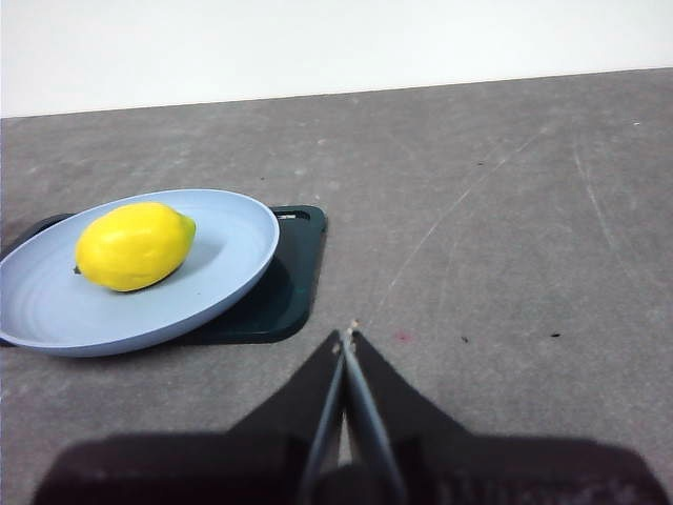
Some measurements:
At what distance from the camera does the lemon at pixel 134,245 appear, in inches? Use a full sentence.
The estimated depth of the lemon at pixel 134,245 from the camera is 12.3 inches.
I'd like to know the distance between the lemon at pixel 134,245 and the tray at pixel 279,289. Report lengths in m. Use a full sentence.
Measured in 3D, the distance from the lemon at pixel 134,245 to the tray at pixel 279,289 is 0.099 meters.
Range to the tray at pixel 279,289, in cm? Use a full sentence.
The estimated depth of the tray at pixel 279,289 from the camera is 33.3 centimeters.
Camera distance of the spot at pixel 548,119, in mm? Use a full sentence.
The spot at pixel 548,119 has a depth from the camera of 565 millimeters.
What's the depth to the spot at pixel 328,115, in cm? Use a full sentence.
The spot at pixel 328,115 has a depth from the camera of 65.1 centimeters.
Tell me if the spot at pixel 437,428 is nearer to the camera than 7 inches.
Yes.
